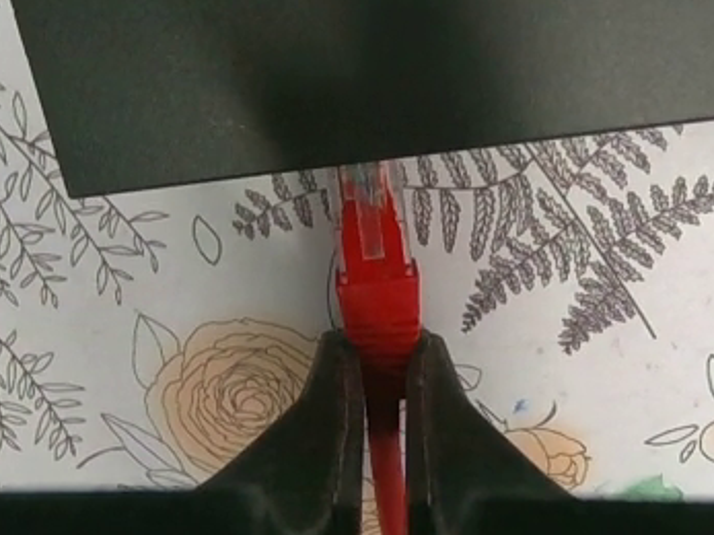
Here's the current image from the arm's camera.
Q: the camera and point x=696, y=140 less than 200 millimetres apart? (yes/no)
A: yes
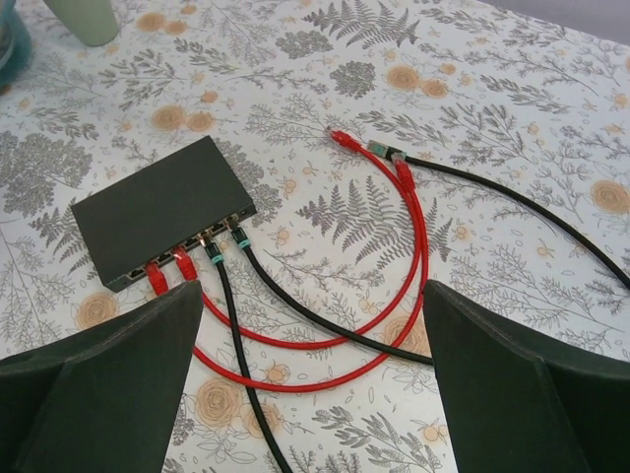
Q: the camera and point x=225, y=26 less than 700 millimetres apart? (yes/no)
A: yes
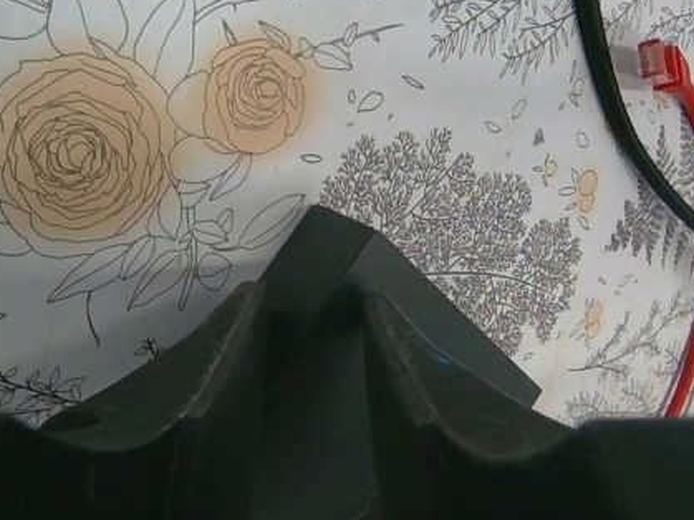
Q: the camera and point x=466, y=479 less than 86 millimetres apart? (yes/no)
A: yes
